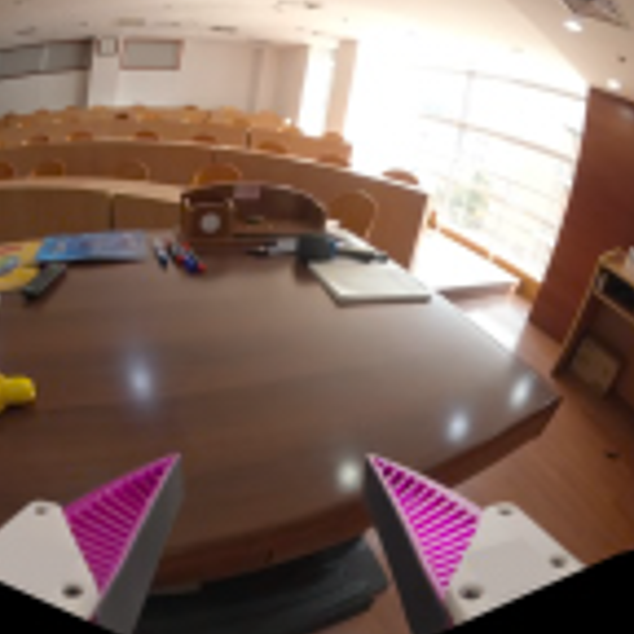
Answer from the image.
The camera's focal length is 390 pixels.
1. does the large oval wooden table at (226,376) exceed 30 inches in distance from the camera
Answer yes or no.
no
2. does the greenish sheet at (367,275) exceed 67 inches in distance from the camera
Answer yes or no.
no
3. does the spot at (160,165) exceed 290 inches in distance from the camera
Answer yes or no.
no
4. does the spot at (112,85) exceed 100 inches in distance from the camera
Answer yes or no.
yes
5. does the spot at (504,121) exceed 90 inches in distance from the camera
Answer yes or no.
yes
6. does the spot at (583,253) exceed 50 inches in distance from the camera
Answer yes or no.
yes
